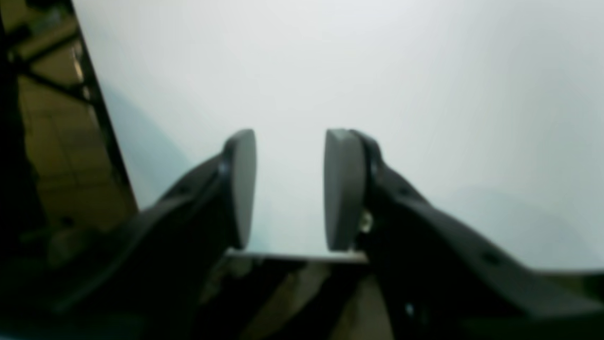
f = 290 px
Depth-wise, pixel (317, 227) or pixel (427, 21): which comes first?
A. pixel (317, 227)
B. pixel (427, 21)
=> B
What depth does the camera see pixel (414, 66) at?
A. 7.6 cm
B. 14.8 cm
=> B
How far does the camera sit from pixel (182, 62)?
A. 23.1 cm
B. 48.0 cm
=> A
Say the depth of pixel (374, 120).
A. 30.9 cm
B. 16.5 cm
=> B
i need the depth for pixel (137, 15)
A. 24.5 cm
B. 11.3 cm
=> A
